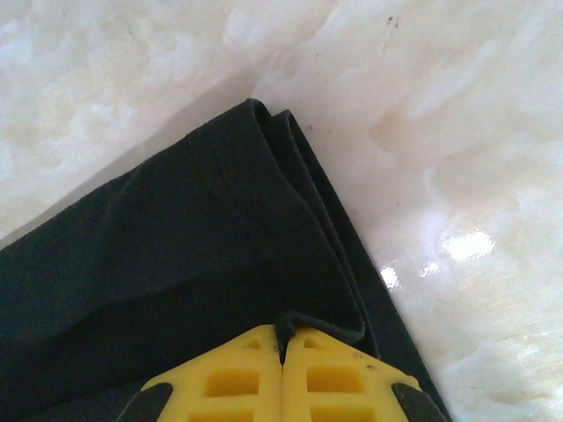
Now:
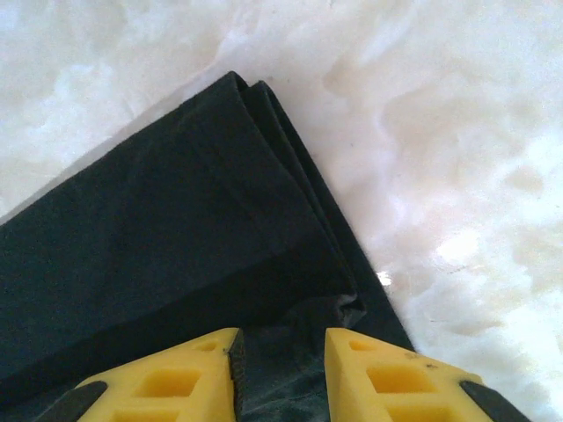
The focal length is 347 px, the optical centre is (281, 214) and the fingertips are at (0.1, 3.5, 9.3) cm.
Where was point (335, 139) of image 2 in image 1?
[377, 197]
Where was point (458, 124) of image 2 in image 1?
[521, 186]
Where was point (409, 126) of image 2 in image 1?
[464, 185]
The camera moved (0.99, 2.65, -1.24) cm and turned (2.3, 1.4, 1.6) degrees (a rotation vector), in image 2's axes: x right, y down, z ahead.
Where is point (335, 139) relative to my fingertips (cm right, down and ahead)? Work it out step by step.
Match in image 1: (377, 197)
Lens distortion: small
With the camera's turn undone = (377, 197) rotated by (-2.3, -1.4, -1.6) degrees = (368, 208)
Shift in y = 208 - 139 = 69 px
Pixels from centre = 208 - 214 = -6 px
Depth = (focal length × move down - pixels from centre × move ahead) / shift = (347 × 2.65 - (-6) × (-1.24)) / 69 = (919.55 - 7.44) / 69 = 912.11 / 69 = 13.2 cm
Right of the camera = (x - centre x) × depth / focal length = (335 - 281) × 13.2 / 347 = 2.1 cm
Down from the camera = (y - centre y) × depth / focal length = (139 - 214) × 13.2 / 347 = -2.9 cm
From the fingertips = (right, down, depth) - fingertips = (2.1, -2.9, 13.2) - (0.1, 3.5, 9.3) = (2.0, -6.4, 3.9) cm
Would closing now pinch that exact spot? no
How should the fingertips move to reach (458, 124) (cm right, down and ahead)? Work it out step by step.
Match in image 1: (521, 186)
Lens distortion: small
With the camera's turn undone = (521, 186) rotated by (-2.3, -1.4, -1.6) degrees = (507, 194)
Shift in y = 194 - 124 = 70 px
Pixels from centre = 194 - 214 = -20 px
Depth = (focal length × move down - pixels from centre × move ahead) / shift = (347 × 2.65 - (-20) × (-1.24)) / 70 = (919.55 - 24.8) / 70 = 894.75 / 70 = 12.8 cm
Right of the camera = (x - centre x) × depth / focal length = (458 - 281) × 12.8 / 347 = 6.5 cm
Down from the camera = (y - centre y) × depth / focal length = (124 - 214) × 12.8 / 347 = -3.3 cm
From the fingertips = (right, down, depth) - fingertips = (6.5, -3.3, 12.8) - (0.1, 3.5, 9.3) = (6.4, -6.8, 3.5) cm
Would closing now pinch that exact spot? no
